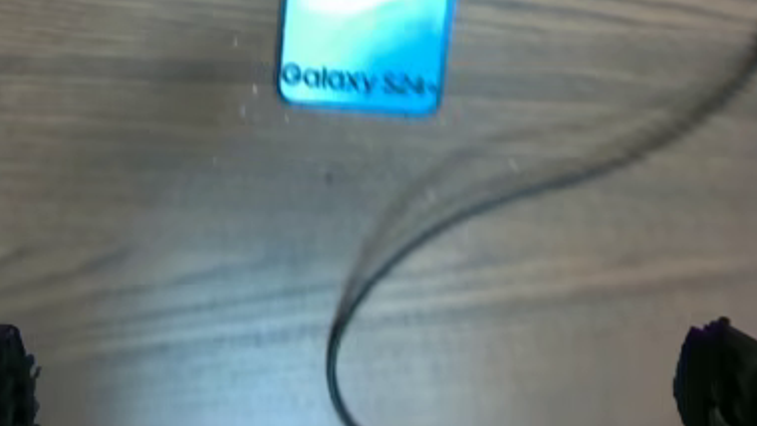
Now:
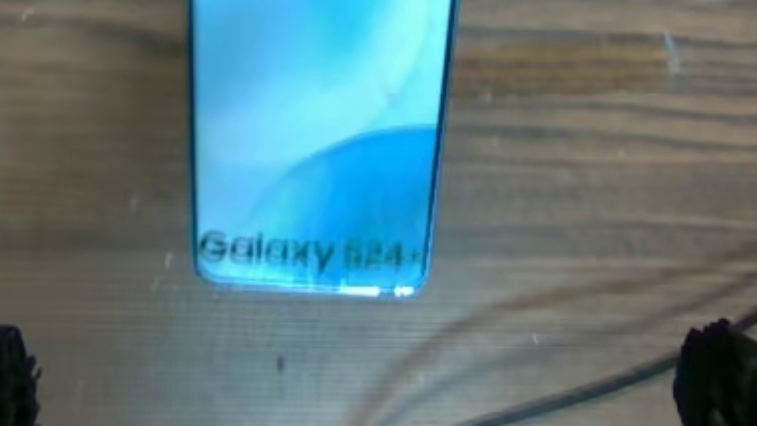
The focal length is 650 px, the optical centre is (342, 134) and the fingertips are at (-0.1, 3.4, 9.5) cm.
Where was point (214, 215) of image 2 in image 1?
[293, 52]
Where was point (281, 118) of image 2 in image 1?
out of view
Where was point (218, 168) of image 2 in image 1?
[302, 17]
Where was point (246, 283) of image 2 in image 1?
[312, 104]
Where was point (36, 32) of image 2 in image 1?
out of view
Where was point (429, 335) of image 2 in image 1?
[437, 157]
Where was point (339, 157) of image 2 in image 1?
[386, 11]
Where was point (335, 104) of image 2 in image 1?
out of view
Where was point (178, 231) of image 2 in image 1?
[264, 68]
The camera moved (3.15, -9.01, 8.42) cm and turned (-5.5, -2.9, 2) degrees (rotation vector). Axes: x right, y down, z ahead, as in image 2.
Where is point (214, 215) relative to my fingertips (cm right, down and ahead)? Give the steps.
In image 1: (293, 52)
Lens distortion: small
Without the rotation = (293, 52) rotated by (5.5, 2.9, -2) degrees = (321, -11)
Shift in y = -11 − 215 = -226 px
Pixels from centre = -11 − 134 = -145 px
Depth = (focal length × move down − pixels from centre × move ahead) / shift = (650 × (-9.01) − (-145) × 8.42) / (-226) = (-5856.5 − (-1220.9)) / (-226) = -4635.6 / (-226) = 20.5 cm
Right of the camera = (x − centre x) × depth / focal length = (214 − 342) × 20.5 / 650 = -4.0 cm
Down from the camera = (y − centre y) × depth / focal length = (215 − 134) × 20.5 / 650 = 2.6 cm
From the fingertips = (right, down, depth) − fingertips = (-4.0, 2.6, 20.5) − (-0.1, 3.4, 9.5) = (-3.9, -0.8, 11.0) cm
Between the fingers? no
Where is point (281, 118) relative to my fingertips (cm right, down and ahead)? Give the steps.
In image 1: out of view, so can't triangulate
Depth by eye ≈ 19.0 cm
Right of the camera = (x − centre x) × depth / focal length = (281 − 342) × 19.0 / 650 = -1.8 cm
Down from the camera = (y − centre y) × depth / focal length = (118 − 134) × 19.0 / 650 = -0.5 cm
From the fingertips = (right, down, depth) − fingertips = (-1.8, -0.5, 19.0) − (-0.1, 3.4, 9.5) = (-1.7, -3.9, 9.5) cm
Between the fingers? no
